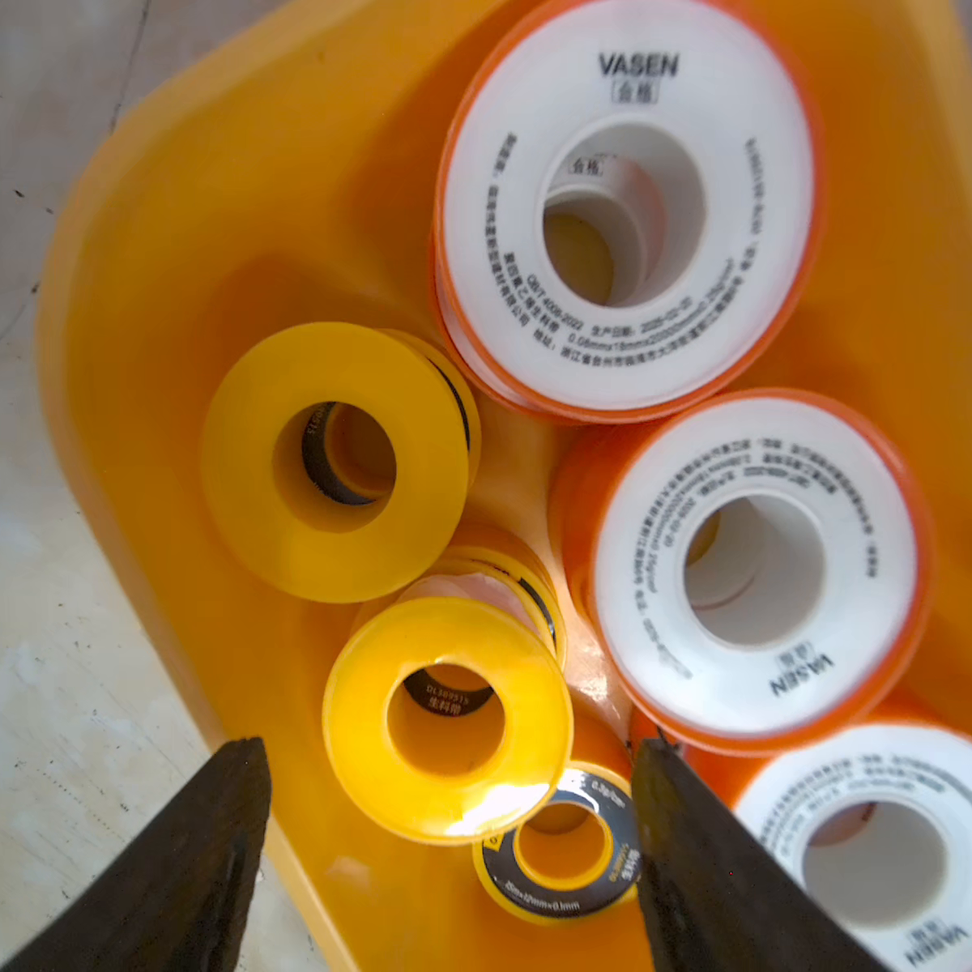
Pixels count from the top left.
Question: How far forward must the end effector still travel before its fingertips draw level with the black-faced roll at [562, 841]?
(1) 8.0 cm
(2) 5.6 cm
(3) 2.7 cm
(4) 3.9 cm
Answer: (4) 3.9 cm

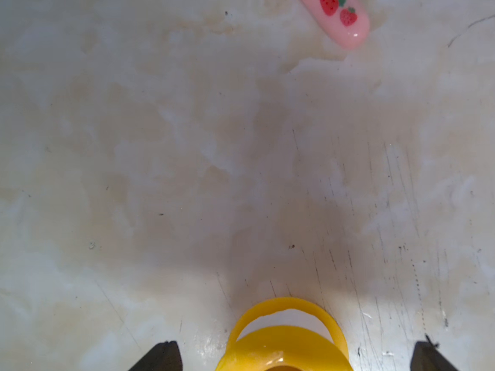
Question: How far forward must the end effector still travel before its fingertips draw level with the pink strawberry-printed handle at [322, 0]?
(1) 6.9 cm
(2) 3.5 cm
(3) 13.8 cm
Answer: (1) 6.9 cm

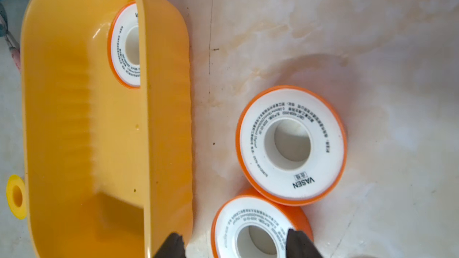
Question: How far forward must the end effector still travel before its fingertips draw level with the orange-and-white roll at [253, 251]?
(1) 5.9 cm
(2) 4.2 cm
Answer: (1) 5.9 cm

